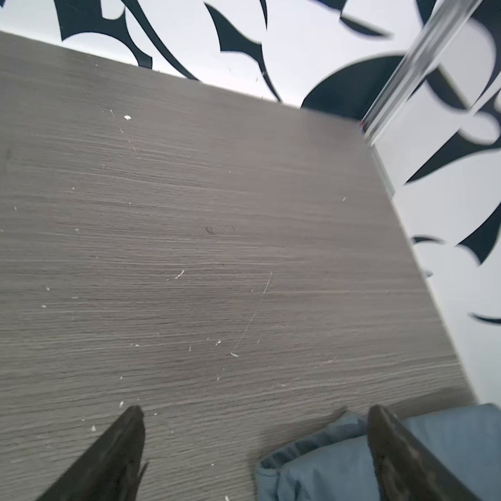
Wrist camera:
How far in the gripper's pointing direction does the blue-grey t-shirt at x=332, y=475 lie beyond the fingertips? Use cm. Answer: 5.5
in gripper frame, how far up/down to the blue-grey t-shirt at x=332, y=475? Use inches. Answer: 5.4 down
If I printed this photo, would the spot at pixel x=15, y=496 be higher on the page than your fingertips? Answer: no
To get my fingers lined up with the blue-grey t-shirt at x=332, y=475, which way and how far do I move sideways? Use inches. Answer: 2.2 right
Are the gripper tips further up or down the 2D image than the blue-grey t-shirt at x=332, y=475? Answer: up
